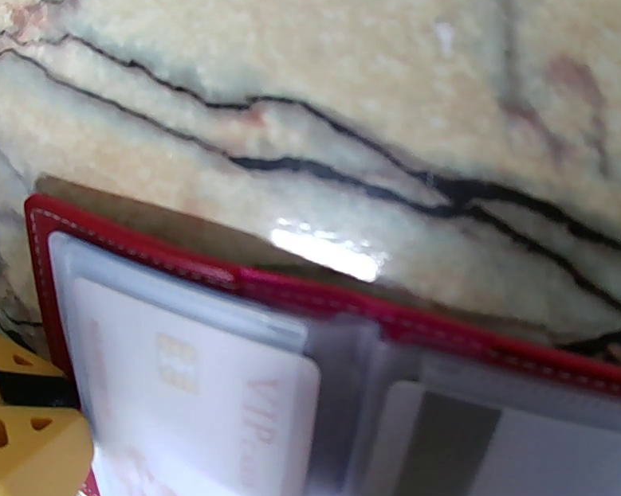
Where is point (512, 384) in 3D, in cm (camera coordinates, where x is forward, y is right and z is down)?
(7.4, 3.0, 2.1)

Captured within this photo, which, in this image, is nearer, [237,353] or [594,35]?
[594,35]

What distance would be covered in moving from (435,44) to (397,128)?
0.014m

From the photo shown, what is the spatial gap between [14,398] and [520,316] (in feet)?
0.397

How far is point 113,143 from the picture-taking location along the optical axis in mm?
98

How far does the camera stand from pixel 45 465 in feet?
0.312

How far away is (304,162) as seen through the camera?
8.3cm

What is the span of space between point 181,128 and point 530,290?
64 mm

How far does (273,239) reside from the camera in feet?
0.298

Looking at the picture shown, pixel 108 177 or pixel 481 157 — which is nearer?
pixel 481 157

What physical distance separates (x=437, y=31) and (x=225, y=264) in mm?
51

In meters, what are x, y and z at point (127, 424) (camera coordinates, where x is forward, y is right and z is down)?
(0.110, -0.041, 0.040)

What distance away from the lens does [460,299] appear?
0.081 m

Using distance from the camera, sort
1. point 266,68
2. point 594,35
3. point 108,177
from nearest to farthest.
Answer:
point 594,35, point 266,68, point 108,177

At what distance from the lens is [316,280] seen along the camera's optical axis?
3.55 inches

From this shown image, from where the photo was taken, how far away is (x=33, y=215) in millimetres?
107

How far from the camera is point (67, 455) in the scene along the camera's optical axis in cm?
10.5

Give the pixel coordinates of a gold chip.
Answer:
(175, 362)
